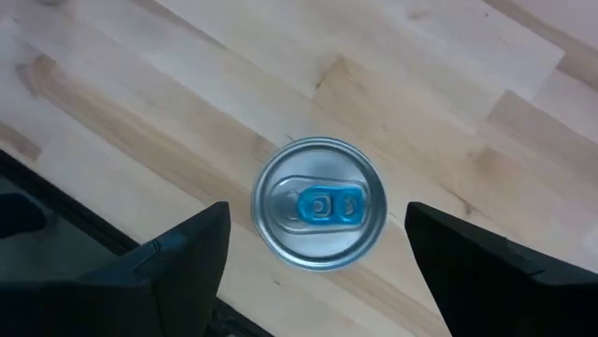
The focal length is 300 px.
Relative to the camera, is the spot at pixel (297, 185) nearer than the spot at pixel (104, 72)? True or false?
true
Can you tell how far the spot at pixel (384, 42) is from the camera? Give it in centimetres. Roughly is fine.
24 cm
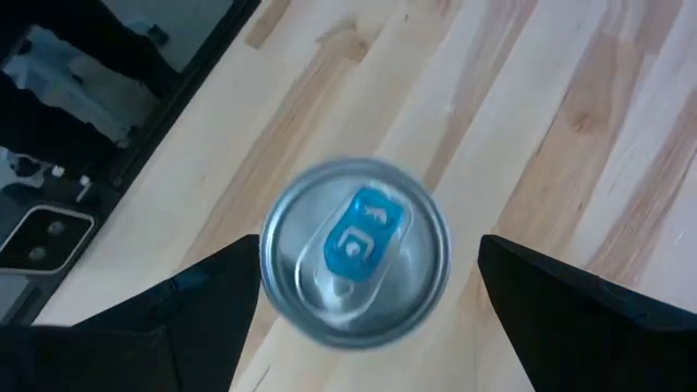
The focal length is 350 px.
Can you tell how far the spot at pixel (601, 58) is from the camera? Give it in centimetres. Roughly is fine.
25 cm
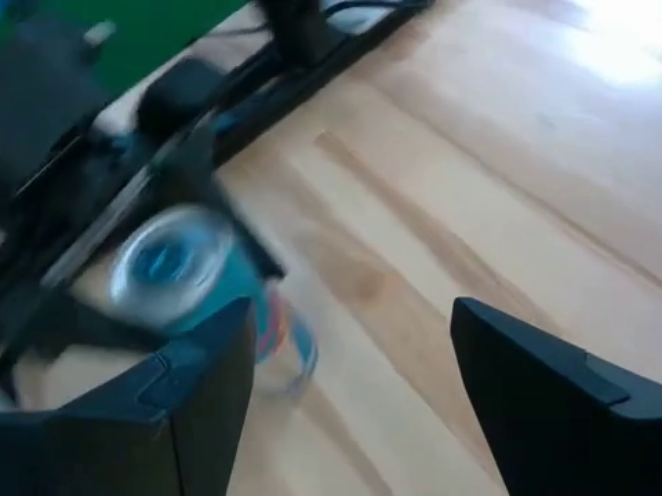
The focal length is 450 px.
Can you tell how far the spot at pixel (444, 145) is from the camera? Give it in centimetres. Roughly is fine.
34 cm
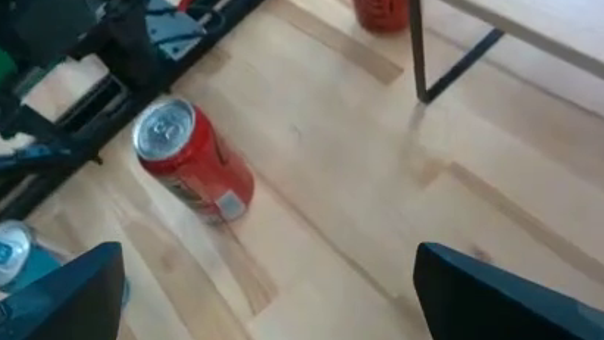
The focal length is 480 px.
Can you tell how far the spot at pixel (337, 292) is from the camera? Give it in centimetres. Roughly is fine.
39 cm
